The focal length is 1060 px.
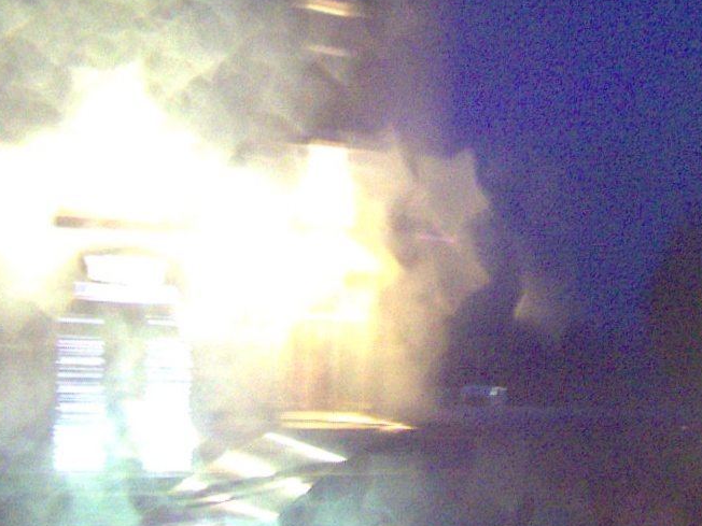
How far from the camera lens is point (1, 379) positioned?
1523 centimetres

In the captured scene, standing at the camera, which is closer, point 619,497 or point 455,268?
point 619,497

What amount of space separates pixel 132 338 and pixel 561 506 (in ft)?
40.6

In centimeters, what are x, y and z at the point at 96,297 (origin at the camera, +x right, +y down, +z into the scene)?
(-377, 50, 1554)

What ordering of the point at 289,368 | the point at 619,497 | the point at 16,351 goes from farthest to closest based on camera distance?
the point at 289,368
the point at 16,351
the point at 619,497

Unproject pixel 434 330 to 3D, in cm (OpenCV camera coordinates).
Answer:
(131, 106, 1692)

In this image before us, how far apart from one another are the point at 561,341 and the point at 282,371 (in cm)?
5814

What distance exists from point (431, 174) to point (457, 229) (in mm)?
969

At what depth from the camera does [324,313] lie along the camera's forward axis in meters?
16.8

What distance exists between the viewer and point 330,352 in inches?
659

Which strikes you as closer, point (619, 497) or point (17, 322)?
point (619, 497)

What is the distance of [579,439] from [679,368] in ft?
120

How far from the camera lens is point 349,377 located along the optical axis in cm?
1671

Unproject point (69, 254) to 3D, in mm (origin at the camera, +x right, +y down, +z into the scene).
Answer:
(-4129, -118, 15442)

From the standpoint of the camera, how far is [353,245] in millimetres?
16757

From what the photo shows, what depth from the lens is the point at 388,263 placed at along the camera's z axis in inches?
665

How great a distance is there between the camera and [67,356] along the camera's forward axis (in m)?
15.5

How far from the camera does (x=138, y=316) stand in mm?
15861

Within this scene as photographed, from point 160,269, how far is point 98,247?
0.96 meters

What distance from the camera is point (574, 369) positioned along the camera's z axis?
71.6 m

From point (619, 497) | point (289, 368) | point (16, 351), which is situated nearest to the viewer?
point (619, 497)

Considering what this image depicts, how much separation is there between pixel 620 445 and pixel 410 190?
12.9 metres
